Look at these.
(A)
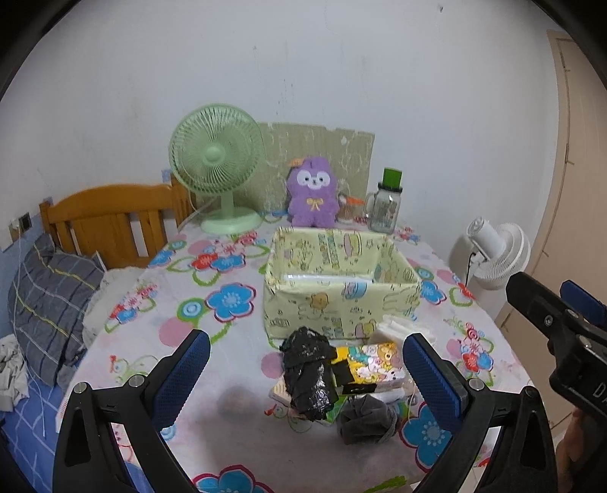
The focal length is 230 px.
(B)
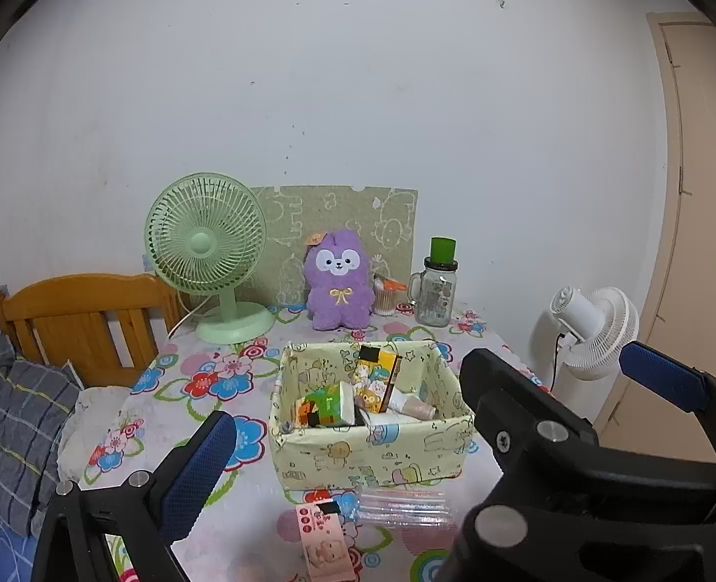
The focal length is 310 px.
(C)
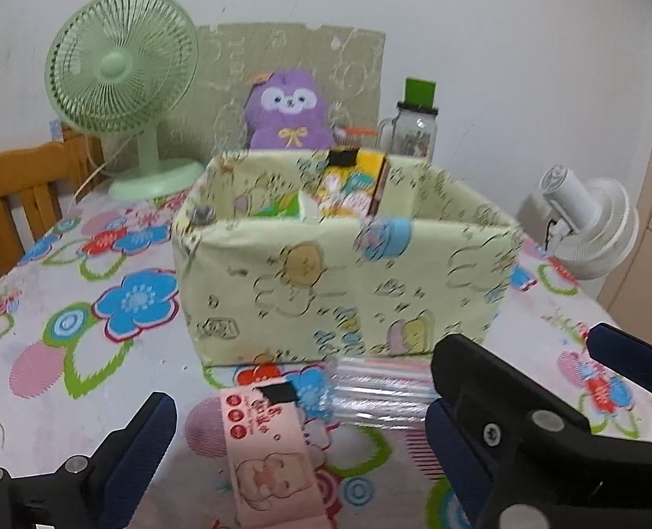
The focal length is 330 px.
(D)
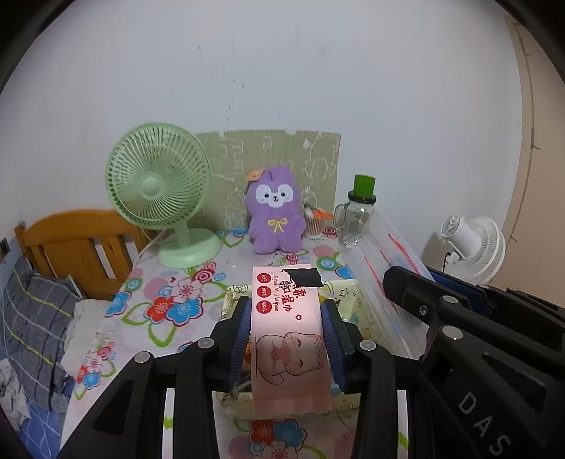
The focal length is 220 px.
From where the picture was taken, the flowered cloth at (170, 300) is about 14.7 inches away.
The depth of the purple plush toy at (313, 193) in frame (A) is 23.5 inches.
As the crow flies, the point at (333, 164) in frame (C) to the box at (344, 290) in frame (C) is 5.2 inches.
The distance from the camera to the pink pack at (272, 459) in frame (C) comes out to 5.4 inches.
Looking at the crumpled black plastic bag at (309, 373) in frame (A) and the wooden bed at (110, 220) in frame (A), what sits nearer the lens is the crumpled black plastic bag.
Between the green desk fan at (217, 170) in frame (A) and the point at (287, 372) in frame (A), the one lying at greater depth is the green desk fan at (217, 170) in frame (A).
